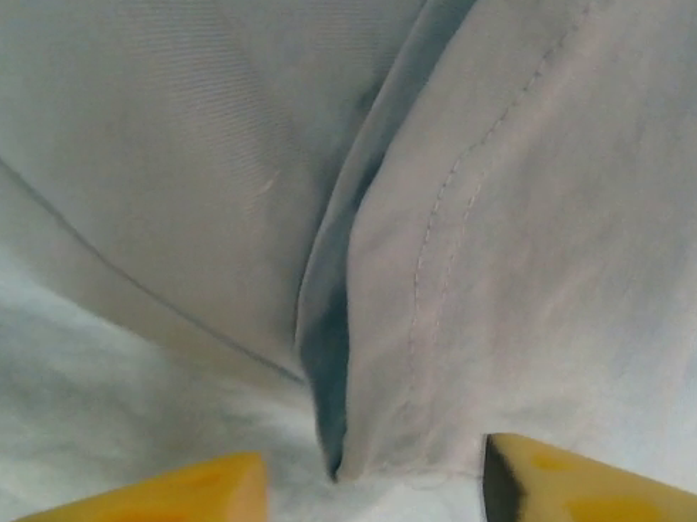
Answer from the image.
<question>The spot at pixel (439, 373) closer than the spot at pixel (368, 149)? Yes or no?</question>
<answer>no</answer>
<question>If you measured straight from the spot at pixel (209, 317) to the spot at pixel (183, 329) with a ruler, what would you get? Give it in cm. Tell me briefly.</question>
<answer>Best guess: 0.6 centimetres.</answer>
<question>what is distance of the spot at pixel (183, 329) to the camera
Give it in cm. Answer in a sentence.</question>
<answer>It's roughly 10.8 centimetres from the lens.</answer>
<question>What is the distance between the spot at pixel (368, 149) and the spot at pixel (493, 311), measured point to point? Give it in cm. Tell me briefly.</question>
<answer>Estimated: 4.7 centimetres.</answer>
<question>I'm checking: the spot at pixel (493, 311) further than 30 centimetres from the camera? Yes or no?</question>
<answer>no</answer>
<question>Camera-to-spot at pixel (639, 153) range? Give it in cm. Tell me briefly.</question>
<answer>Maybe 10.7 centimetres.</answer>
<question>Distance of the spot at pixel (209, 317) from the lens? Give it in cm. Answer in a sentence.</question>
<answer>I'd say 10.8 centimetres.</answer>
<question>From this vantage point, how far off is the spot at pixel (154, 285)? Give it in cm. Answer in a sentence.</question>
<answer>It's about 10.3 centimetres away.</answer>
